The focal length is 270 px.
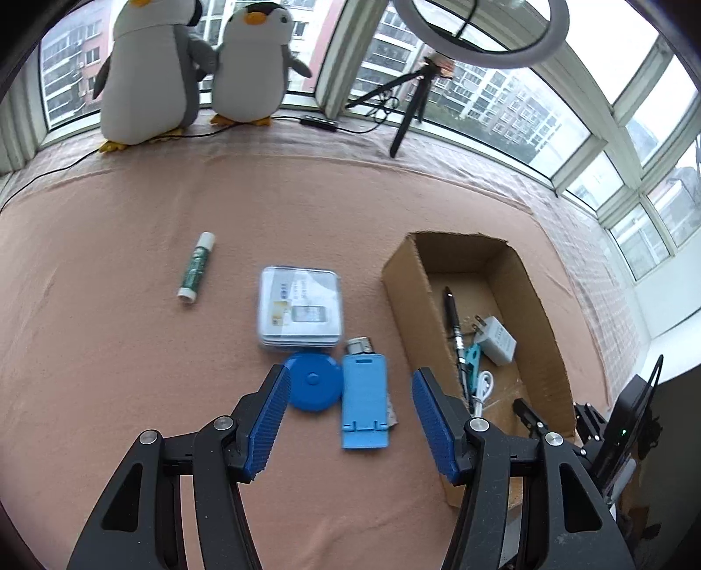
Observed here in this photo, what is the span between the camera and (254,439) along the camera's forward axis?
0.226ft

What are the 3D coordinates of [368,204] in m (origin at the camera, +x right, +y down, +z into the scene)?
(0.022, -0.122, 0.336)

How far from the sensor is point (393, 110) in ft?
1.622

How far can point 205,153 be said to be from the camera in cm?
29.6

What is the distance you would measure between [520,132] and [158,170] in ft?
2.937

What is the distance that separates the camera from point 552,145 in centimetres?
62.1

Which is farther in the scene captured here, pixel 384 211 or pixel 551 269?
pixel 551 269

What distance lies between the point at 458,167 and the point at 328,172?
12.65 inches

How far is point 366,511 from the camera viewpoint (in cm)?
17.0

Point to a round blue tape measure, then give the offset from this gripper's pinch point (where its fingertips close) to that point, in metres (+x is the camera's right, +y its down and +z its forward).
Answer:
[313,388], offset (-0.029, 0.034, 0.067)

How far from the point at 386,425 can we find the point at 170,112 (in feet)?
1.574

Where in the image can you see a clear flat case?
[300, 307]

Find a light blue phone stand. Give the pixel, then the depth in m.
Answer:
(365,401), 0.205 m

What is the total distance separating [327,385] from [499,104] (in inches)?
30.30

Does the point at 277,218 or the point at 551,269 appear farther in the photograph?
the point at 551,269

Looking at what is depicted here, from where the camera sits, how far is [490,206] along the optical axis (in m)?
0.460

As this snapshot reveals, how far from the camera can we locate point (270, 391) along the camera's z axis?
0.093m

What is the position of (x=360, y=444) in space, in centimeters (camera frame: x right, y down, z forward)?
(0.7, 11.4, 19.0)

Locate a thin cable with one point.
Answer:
(316, 123)

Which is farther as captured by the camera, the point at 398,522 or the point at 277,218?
the point at 277,218

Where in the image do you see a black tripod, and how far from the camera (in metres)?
(412, 101), 0.363 metres

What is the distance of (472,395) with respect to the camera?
0.229 metres
